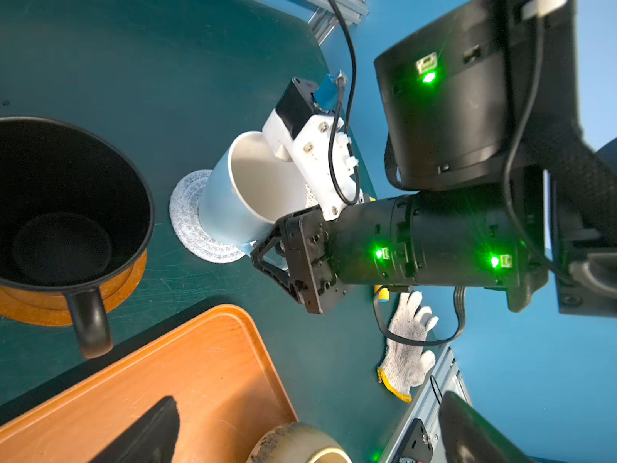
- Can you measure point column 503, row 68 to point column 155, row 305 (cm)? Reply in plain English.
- The real-world distance between point column 503, row 68 and point column 155, row 305 is approximately 28.3 cm.
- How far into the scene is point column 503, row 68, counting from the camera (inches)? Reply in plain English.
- The distance from the camera to point column 503, row 68 is 3.8 in.
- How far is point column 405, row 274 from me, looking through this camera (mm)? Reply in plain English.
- In camera coordinates, point column 405, row 274 has a depth of 146 mm.
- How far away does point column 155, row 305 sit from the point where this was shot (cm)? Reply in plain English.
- From the viewpoint of this photo, point column 155, row 305 is 24.1 cm away.
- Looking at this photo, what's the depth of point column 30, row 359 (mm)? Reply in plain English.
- The range from the camera to point column 30, row 359 is 181 mm.
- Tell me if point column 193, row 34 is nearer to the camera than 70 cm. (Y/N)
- Y
